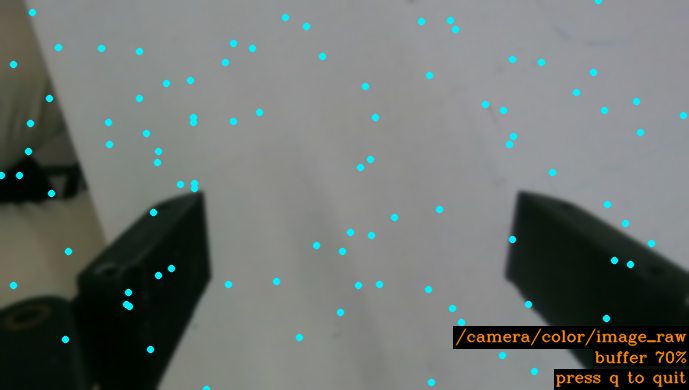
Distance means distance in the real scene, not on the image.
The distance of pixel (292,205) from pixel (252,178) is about 2.8 centimeters.
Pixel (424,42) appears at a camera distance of 25.7 centimeters.
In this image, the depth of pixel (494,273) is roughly 23.7 centimeters.
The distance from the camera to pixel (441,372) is 22.6 centimeters.
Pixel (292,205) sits 23.5 centimeters from the camera.
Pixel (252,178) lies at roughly 23.6 centimeters from the camera.
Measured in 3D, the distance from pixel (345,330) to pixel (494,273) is 9.0 centimeters.
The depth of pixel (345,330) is 22.6 centimeters.
